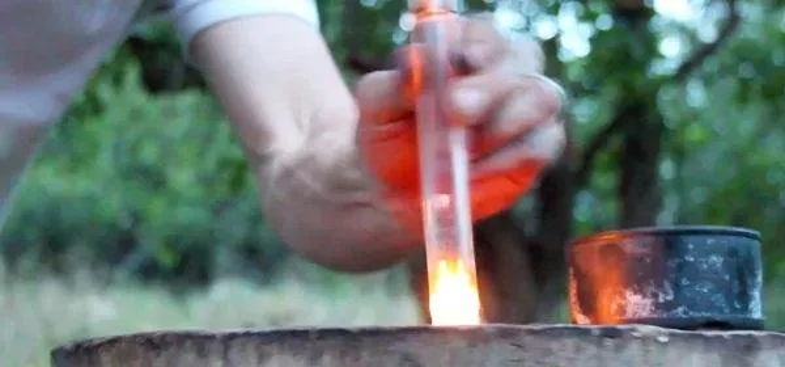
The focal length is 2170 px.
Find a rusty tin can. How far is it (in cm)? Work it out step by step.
Location: (669, 278)
Edges: (569, 278), (760, 278)
Apparent size = 760 − 569 = 191 px
True size ≈ 9.0 cm
Distance = focal length × true size / apparent size = 2170 × 9.0 / 191 = 102.3 cm
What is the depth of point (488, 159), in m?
0.925
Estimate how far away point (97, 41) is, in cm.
113.5
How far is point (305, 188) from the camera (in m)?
1.081
